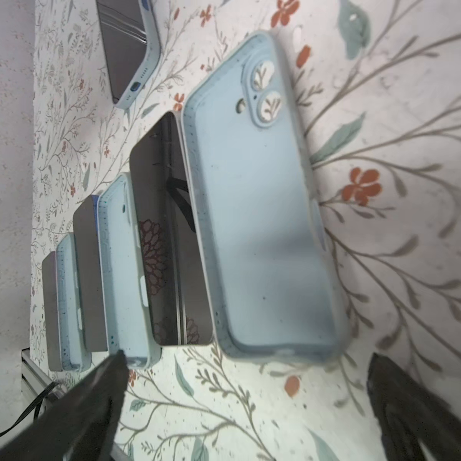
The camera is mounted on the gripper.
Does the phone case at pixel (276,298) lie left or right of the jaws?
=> right
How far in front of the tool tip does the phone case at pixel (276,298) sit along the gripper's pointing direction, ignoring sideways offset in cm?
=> 3.7
